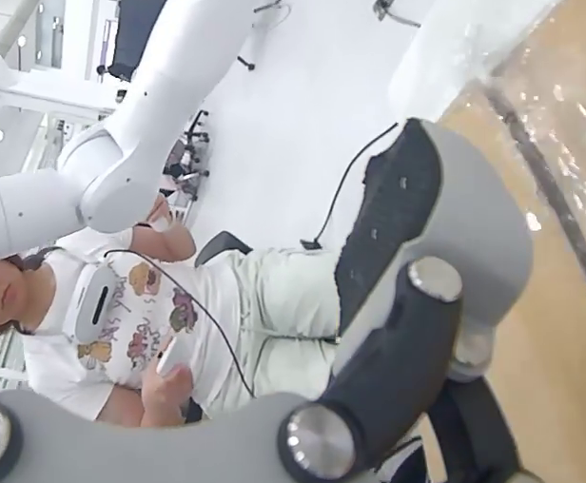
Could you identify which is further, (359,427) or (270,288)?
(270,288)

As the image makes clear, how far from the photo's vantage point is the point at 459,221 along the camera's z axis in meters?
0.089

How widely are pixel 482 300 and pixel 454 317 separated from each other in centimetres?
1.2

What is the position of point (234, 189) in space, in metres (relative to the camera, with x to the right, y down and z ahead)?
(-0.421, -0.342, 3.207)

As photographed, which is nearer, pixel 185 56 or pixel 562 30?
pixel 562 30

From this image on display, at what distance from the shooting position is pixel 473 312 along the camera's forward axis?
0.301 ft

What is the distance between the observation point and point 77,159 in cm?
46.0

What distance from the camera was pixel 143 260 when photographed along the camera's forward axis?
100.5 cm

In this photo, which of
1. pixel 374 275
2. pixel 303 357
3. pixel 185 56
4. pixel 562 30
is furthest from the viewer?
pixel 303 357

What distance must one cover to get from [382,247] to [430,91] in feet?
1.602

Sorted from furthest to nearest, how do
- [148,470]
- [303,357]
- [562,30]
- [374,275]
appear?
[303,357]
[562,30]
[374,275]
[148,470]

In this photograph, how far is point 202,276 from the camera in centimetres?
109.1

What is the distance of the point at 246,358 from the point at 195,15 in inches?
29.26

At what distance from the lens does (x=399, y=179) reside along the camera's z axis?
0.100 metres

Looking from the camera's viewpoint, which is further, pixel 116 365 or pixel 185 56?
pixel 116 365

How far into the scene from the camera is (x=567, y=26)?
0.189 m

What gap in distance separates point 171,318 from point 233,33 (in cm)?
71.2

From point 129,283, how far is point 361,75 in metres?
1.289

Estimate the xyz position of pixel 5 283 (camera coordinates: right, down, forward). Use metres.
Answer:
(-0.568, 0.102, 0.834)

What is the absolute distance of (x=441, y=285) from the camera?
0.274 ft

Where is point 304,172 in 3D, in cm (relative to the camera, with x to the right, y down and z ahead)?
(4.4, -31.4, 219.9)

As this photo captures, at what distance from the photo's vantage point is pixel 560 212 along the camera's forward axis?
0.640ft

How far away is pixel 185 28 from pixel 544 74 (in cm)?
31.9
